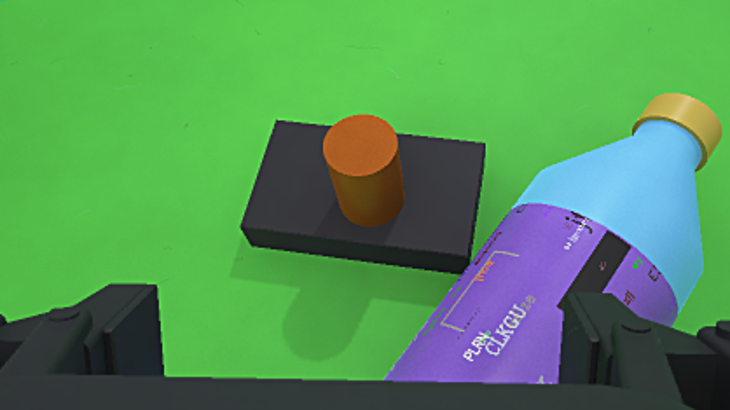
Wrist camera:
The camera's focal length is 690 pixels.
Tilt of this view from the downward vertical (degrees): 31
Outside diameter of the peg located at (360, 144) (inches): 1
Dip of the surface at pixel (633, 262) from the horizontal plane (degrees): 24
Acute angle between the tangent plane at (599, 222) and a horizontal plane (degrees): 3
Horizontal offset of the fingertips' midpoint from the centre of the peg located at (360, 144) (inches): 4
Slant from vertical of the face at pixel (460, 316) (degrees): 51
